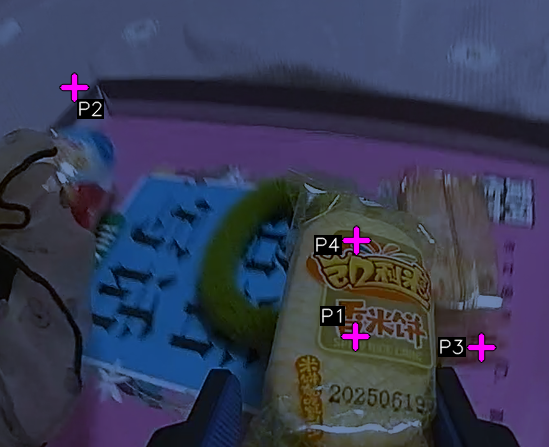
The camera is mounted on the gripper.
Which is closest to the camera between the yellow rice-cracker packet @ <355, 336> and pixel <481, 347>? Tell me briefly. Looks like the yellow rice-cracker packet @ <355, 336>.
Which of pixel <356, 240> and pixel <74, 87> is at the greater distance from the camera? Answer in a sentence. Pixel <74, 87> lies farther out.
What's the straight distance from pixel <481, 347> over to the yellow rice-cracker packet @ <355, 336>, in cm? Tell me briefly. Best guess: 10.0cm.
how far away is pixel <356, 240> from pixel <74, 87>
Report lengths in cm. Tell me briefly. Looks like 31.7cm.
